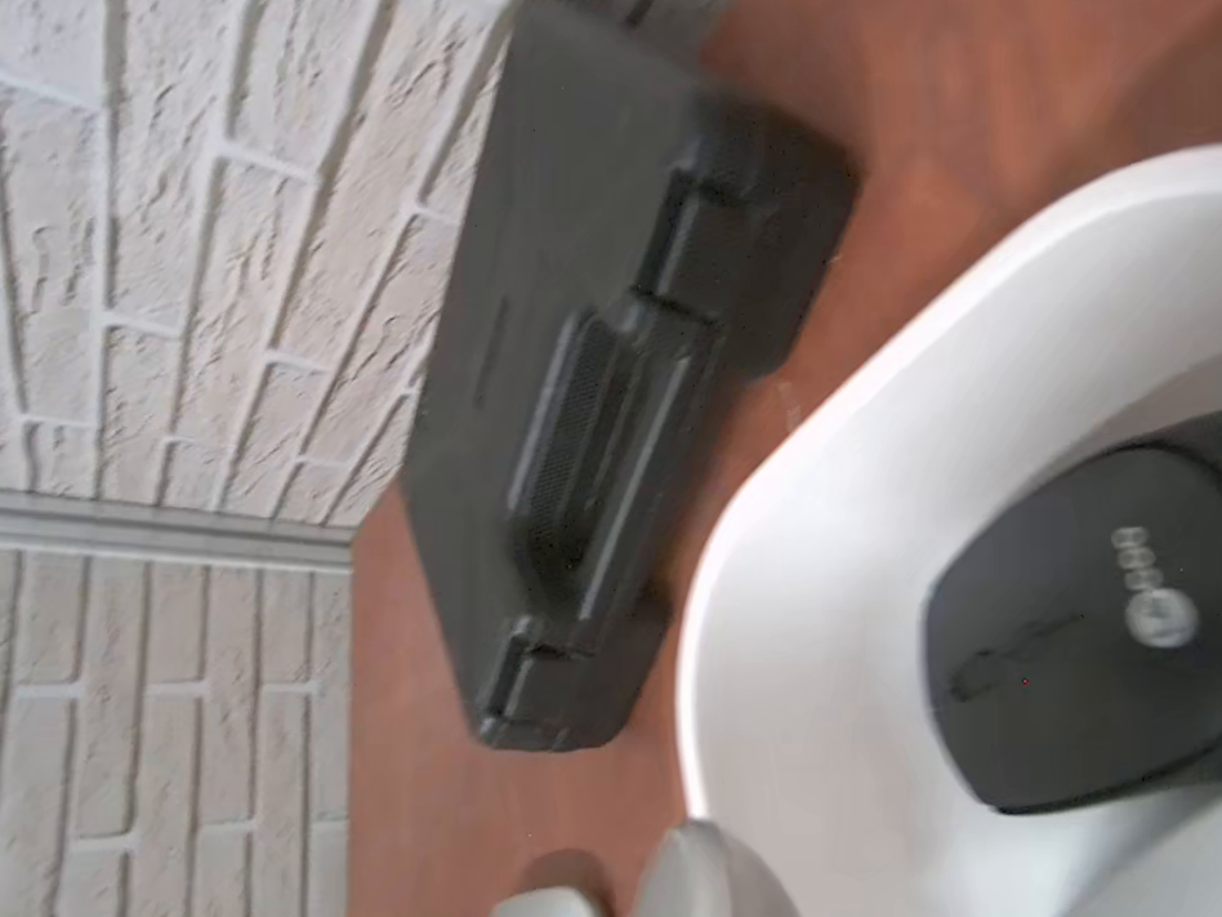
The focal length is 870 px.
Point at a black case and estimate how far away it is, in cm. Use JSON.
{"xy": [658, 205], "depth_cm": 24.7}
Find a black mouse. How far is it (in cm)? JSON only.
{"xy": [1182, 609], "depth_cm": 14.5}
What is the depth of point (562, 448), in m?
0.31
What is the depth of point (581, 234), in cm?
28.7
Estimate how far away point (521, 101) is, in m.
0.35
